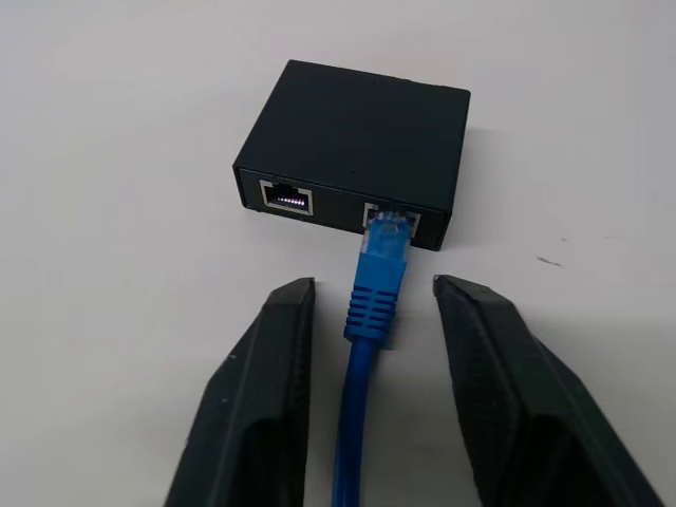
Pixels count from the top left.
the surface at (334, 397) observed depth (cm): 9.0
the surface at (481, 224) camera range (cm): 11.3
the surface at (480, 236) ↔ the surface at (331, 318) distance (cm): 4.6
